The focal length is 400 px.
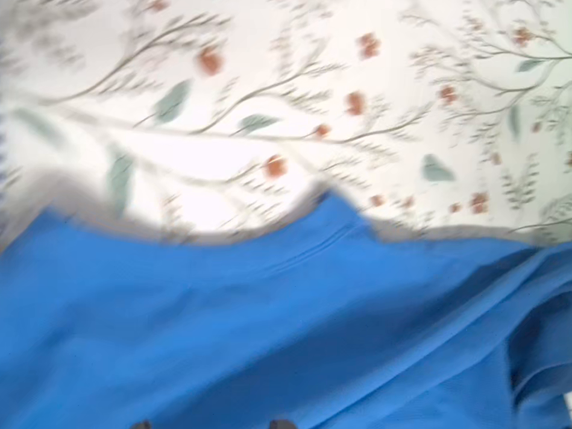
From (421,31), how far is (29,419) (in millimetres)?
349

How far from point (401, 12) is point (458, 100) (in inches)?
3.00

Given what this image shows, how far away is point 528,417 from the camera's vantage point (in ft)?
1.143

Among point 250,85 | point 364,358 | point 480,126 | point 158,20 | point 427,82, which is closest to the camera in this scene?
point 158,20

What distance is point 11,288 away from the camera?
0.187m

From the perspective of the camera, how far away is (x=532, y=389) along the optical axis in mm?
339

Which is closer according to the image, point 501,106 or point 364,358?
point 364,358

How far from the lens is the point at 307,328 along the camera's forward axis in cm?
27.3

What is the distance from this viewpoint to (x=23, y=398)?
0.199 meters

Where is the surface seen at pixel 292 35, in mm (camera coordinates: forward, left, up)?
(269, -2, 110)

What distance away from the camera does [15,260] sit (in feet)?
0.603

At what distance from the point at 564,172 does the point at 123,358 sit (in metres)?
0.377

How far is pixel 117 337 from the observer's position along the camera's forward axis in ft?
0.721

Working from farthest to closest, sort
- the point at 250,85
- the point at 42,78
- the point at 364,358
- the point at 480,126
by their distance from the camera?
the point at 480,126 → the point at 364,358 → the point at 250,85 → the point at 42,78

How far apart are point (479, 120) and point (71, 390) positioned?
33.7 cm

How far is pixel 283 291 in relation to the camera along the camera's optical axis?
262mm

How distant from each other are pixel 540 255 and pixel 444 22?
0.593ft

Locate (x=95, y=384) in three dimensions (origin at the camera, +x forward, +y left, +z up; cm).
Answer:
(21.5, 10.8, -9.0)

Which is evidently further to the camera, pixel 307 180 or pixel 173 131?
pixel 307 180

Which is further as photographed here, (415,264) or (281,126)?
(415,264)

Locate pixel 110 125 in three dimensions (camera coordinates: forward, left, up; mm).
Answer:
(218, 101, 48)

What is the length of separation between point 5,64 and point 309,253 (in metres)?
0.203

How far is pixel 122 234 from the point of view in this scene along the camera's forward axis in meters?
0.223
